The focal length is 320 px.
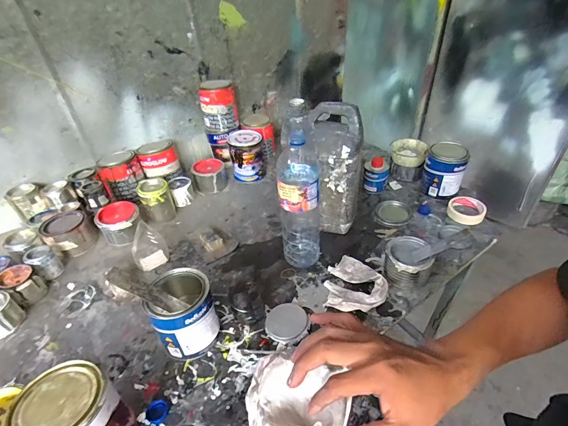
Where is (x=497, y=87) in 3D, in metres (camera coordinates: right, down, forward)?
(1.066, -0.626, 1.542)

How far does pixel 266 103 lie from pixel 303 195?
0.727 m

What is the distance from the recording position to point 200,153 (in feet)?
3.868

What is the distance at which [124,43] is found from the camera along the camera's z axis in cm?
89.1

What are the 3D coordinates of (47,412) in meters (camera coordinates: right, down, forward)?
(-0.287, 0.243, 0.400)

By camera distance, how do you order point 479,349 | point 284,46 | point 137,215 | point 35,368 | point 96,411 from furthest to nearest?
point 284,46, point 137,215, point 35,368, point 96,411, point 479,349

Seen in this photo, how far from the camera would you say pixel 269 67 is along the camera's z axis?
117.5 cm

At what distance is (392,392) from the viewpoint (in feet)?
0.823

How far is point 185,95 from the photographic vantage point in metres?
1.048

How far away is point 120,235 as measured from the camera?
2.698ft

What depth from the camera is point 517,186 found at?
1.659 m

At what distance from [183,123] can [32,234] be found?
1.733 ft

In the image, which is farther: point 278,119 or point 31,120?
point 278,119

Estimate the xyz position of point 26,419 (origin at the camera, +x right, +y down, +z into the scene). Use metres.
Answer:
(-0.306, 0.247, 0.393)

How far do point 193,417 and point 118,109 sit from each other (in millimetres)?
837

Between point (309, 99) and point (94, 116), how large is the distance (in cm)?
83.5

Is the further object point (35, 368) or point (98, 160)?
point (98, 160)

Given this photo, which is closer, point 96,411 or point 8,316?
point 96,411

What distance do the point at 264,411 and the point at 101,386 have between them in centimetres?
26.0

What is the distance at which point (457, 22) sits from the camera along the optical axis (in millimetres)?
1504

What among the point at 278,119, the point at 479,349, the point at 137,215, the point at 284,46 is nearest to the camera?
the point at 479,349

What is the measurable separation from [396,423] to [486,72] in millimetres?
1899

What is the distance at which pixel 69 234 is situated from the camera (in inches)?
31.29
